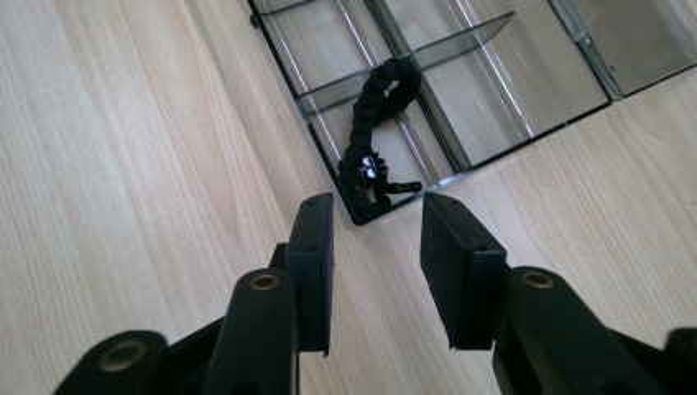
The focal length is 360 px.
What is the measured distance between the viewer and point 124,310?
0.523 ft

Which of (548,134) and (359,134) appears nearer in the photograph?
(359,134)

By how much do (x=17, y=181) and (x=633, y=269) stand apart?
312mm

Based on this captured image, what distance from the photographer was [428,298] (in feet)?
0.582

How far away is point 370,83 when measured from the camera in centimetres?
16.7

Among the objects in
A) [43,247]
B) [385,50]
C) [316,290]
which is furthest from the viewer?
[385,50]

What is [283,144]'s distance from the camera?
181 millimetres

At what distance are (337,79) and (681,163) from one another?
20.6cm

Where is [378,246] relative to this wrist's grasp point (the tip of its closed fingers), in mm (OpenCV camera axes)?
(7, 18, 66)

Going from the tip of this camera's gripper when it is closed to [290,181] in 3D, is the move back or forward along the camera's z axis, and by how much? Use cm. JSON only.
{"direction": "forward", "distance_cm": 6.6}

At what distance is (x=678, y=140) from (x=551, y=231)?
102 millimetres

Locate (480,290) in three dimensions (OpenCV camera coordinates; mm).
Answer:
(27, 19, 73)

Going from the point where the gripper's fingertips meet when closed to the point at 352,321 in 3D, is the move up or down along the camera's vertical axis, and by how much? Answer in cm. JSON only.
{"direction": "down", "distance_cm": 5.3}

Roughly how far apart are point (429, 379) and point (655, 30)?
251 mm

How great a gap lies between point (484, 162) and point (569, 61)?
87mm

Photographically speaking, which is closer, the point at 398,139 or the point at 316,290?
the point at 316,290

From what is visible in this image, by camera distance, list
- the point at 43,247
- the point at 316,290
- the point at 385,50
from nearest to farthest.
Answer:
1. the point at 316,290
2. the point at 43,247
3. the point at 385,50

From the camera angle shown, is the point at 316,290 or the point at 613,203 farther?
the point at 613,203

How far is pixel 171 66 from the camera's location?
181 mm

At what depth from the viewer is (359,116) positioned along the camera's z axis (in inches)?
6.75

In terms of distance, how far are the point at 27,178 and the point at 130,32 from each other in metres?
0.086

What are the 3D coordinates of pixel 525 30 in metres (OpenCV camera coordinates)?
(0.105, -0.099, 0.210)

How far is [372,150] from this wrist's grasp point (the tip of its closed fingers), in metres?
0.069

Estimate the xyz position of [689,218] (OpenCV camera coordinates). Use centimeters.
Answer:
(19.5, 1.2, 20.2)

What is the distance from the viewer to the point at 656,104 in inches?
8.38

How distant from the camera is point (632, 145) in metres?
0.206

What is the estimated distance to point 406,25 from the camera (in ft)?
0.659
